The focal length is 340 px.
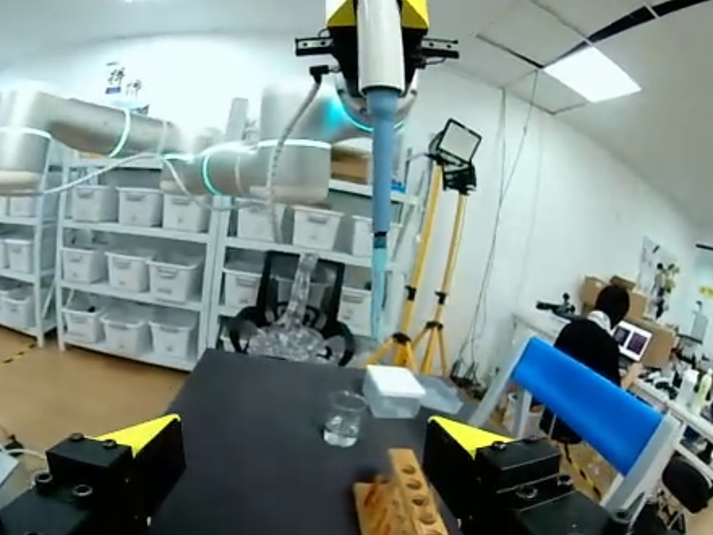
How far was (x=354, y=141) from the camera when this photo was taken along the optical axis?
2.014 meters

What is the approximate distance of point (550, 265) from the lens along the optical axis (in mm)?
2852

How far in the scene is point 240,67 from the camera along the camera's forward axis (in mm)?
2202

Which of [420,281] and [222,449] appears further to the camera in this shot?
[420,281]

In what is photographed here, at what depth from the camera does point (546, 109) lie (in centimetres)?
265.0

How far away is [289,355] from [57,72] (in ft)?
10.920

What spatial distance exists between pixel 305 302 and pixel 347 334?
0.315m

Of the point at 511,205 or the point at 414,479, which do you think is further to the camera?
the point at 511,205

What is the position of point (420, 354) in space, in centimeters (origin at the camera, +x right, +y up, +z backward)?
(50.2, -65.2, -254.1)

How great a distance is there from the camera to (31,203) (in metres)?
1.550

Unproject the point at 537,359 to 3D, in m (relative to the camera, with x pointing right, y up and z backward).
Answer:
(0.260, -0.120, -0.424)

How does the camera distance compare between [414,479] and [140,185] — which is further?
[140,185]

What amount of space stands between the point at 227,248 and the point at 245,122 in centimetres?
77.2

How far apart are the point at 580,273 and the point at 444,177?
6.220 feet

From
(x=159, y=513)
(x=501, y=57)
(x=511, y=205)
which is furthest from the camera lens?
(x=511, y=205)

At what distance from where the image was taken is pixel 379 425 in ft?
2.046

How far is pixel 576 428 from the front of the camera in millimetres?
303

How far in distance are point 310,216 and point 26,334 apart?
7.926ft

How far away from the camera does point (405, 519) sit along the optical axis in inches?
11.88

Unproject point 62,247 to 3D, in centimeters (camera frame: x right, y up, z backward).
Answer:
(-191.6, 19.3, -164.3)

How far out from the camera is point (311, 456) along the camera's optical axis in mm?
490

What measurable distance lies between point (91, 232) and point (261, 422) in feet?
8.129

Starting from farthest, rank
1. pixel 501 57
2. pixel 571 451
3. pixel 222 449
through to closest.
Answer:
pixel 501 57
pixel 571 451
pixel 222 449
